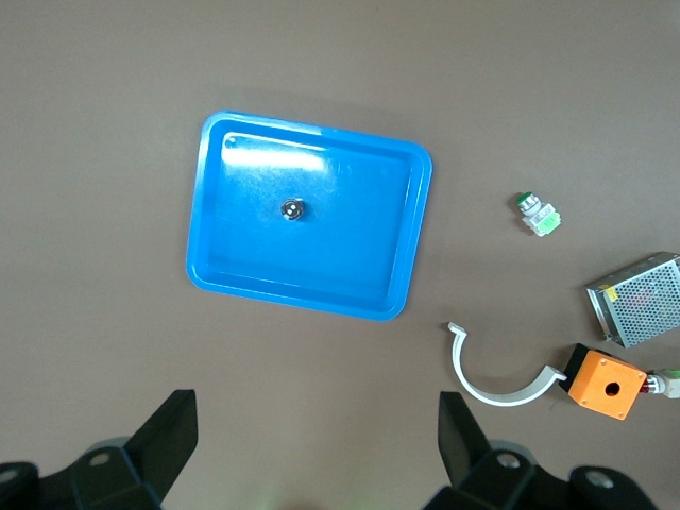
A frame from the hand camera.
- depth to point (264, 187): 62.1 centimeters
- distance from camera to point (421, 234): 62.7 centimeters
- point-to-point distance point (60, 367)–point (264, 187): 45.5 centimeters
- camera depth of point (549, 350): 65.0 centimeters
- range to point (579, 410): 66.5 centimeters
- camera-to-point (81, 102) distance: 60.8 centimeters
